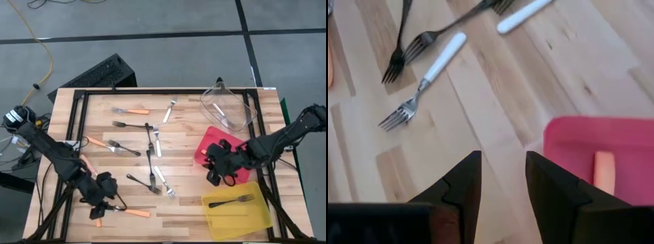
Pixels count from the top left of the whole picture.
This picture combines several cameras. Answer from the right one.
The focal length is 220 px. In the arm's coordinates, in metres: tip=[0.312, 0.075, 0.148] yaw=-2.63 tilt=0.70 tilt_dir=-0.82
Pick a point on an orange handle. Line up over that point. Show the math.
Orange handle: at (605, 171)
Where the gripper would land: (518, 180)
Gap right in the image ≈ 0.089 m
Gap up in the image ≈ 0.006 m
Image right, in the arm's axes = (cos(yaw), sin(yaw)) = (cos(-2.63), sin(-2.63)) = (-0.872, -0.490)
Image up, in the arm's axes = (-sin(yaw), cos(yaw)) = (0.490, -0.872)
Move = gap right * image right + gap up * image up = 0.089 * (-0.872, -0.490) + 0.006 * (0.490, -0.872) = (-0.075, -0.049) m
Goal = tip + move = (0.312, 0.075) + (-0.075, -0.049) = (0.237, 0.026) m
Length of the move = sqrt((-0.075)^2 + (-0.049)^2) = 0.090 m
Lined up to begin with (within 0.02 m)? 0.090 >= 0.02, so no
